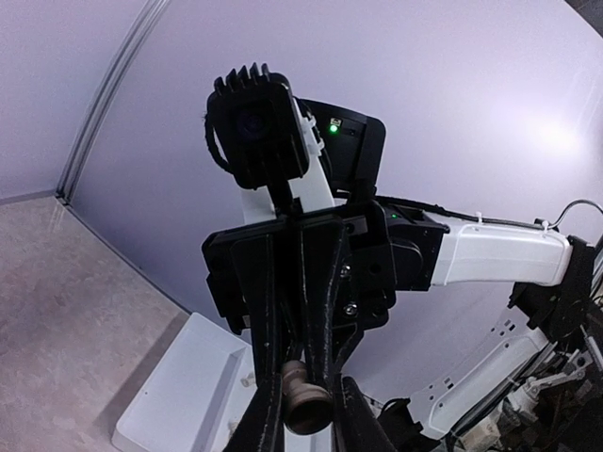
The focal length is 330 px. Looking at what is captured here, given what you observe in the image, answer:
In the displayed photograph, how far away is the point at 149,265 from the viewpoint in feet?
2.062

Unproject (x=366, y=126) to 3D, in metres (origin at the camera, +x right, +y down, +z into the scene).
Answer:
(0.047, -0.073, 0.235)

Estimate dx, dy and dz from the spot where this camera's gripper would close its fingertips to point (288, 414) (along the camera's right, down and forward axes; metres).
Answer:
(-0.005, 0.001, -0.013)

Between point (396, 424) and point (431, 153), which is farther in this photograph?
point (431, 153)

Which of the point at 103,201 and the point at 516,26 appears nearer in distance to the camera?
the point at 516,26

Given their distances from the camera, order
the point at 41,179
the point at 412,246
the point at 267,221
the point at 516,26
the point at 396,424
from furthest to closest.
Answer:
the point at 41,179
the point at 516,26
the point at 396,424
the point at 412,246
the point at 267,221

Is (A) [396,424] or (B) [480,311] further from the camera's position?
(B) [480,311]

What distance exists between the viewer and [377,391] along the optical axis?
0.628m

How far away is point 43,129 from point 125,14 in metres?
0.264

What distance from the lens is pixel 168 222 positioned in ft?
1.987

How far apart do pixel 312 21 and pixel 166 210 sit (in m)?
0.440

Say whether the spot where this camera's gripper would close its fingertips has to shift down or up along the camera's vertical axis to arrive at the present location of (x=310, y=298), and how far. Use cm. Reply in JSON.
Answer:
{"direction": "up", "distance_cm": 2.4}

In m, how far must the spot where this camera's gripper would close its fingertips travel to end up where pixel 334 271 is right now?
0.050

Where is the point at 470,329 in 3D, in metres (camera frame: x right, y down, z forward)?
(0.331, 0.202, 0.578)

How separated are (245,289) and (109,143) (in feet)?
2.054

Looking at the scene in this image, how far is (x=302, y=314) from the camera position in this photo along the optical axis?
11.5 centimetres

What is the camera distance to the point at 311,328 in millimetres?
110

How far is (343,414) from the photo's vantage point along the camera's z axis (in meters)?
0.071

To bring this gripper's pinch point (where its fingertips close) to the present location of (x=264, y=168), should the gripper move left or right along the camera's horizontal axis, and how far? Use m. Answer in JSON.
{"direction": "left", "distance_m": 0.018}

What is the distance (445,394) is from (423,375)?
0.896 feet

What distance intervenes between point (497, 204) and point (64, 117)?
82.6 cm

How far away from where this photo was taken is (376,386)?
2.056 feet

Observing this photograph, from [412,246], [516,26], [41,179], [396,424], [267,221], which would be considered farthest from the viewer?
[41,179]

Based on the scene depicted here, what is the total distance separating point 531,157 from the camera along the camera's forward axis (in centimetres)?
49.7

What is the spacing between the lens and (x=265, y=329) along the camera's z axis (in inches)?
4.44

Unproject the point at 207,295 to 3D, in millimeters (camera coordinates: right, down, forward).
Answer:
(-185, 134, 625)

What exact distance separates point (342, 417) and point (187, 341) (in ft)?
1.540
